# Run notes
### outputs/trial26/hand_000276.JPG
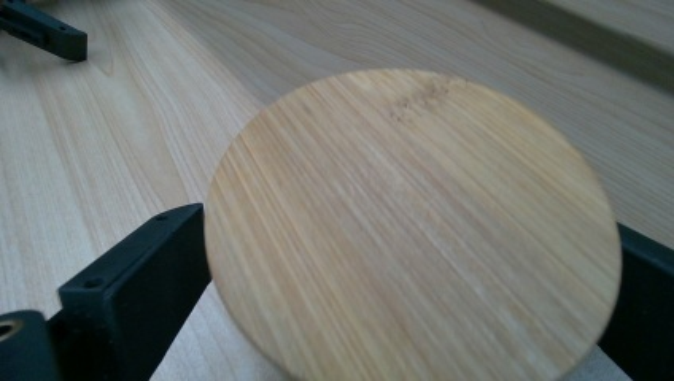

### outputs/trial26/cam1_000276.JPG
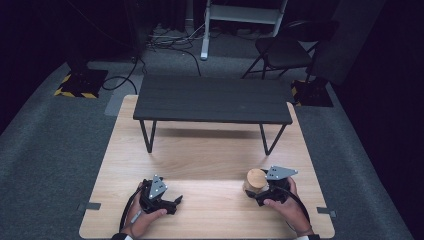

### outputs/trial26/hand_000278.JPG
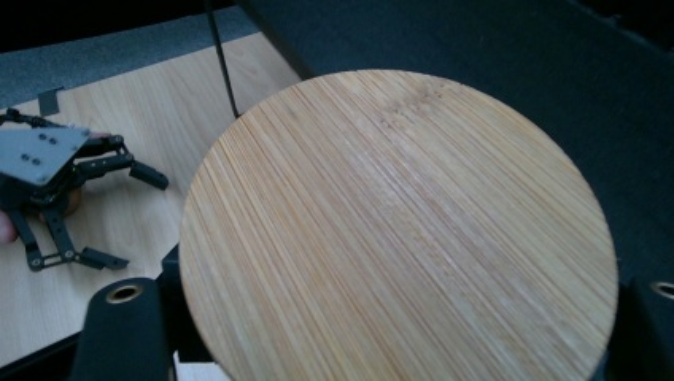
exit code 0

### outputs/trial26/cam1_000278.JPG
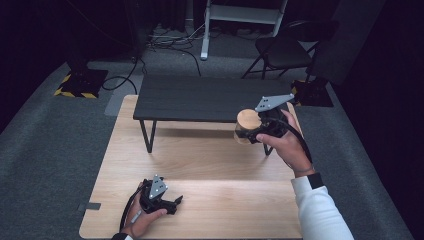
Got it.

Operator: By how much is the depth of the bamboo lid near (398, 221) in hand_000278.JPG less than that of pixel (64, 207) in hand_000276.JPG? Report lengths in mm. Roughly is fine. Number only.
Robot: 157
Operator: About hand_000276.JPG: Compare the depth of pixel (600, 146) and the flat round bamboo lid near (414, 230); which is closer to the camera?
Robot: flat round bamboo lid near (414, 230)
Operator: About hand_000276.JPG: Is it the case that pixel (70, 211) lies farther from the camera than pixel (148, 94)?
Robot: No
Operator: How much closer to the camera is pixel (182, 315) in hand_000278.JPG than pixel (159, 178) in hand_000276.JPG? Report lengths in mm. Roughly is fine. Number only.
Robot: 166
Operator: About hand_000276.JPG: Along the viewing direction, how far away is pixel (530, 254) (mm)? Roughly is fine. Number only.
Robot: 64
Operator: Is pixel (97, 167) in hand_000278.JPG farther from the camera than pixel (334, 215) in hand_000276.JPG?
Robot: Yes
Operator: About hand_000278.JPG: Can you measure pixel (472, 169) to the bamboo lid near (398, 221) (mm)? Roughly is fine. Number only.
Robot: 21
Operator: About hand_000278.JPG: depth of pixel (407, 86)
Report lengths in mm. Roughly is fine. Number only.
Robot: 88
